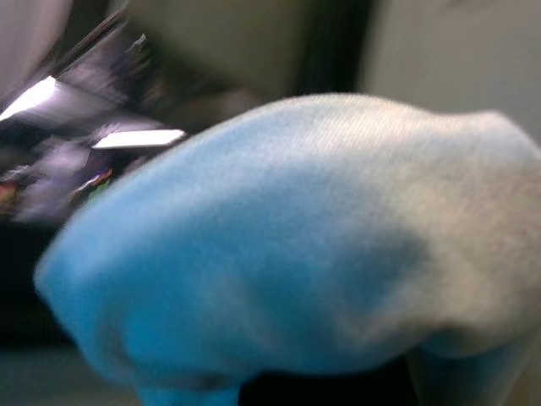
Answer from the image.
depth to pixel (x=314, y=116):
6 cm
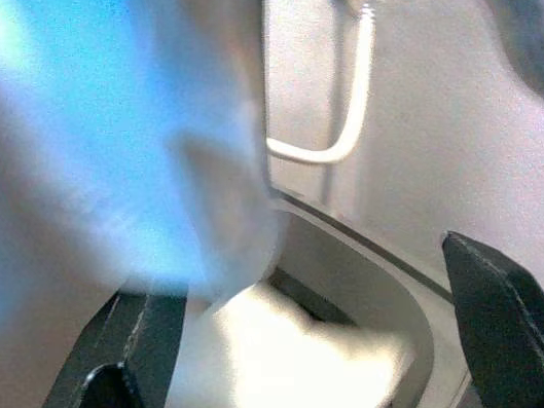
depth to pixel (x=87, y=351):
7 cm
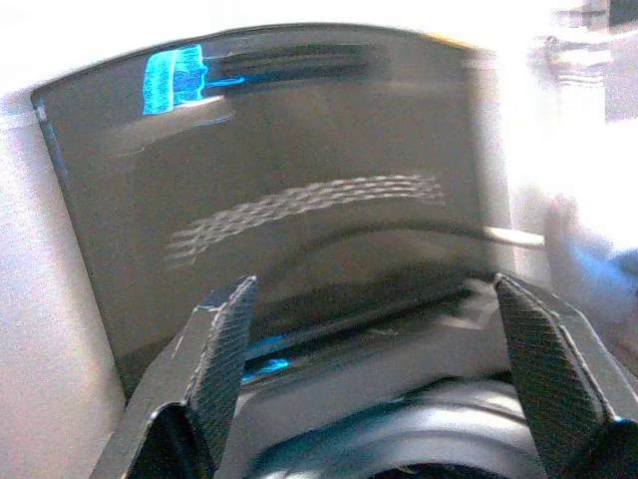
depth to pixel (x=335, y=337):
40 cm
